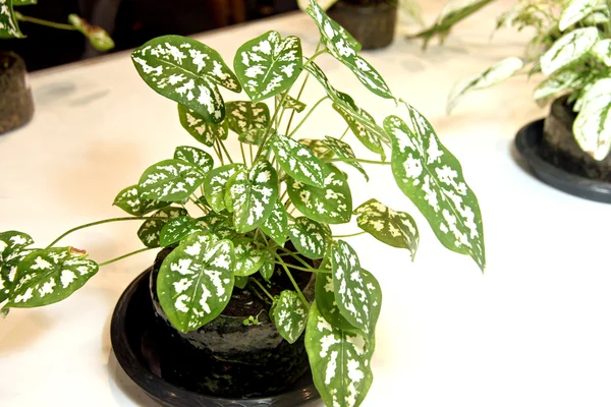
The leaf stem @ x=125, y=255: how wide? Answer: 0.2 cm
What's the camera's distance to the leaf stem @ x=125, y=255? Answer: 61.4 cm
